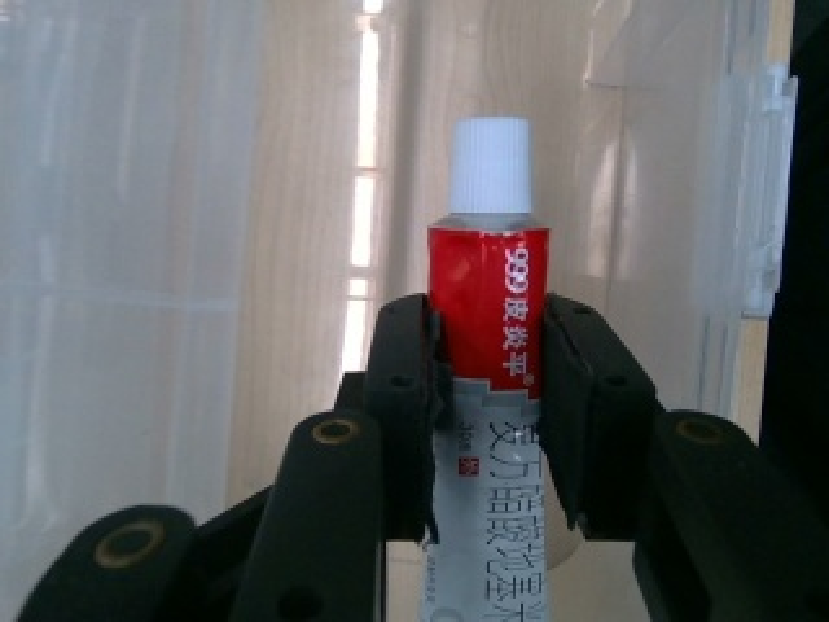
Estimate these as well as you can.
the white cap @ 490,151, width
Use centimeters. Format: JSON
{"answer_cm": 1.4}
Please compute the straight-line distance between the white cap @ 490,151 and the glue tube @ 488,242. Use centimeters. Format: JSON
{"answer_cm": 1.6}
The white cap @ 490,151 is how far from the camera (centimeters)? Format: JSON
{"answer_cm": 9.6}
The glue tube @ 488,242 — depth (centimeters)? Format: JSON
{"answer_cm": 9.4}
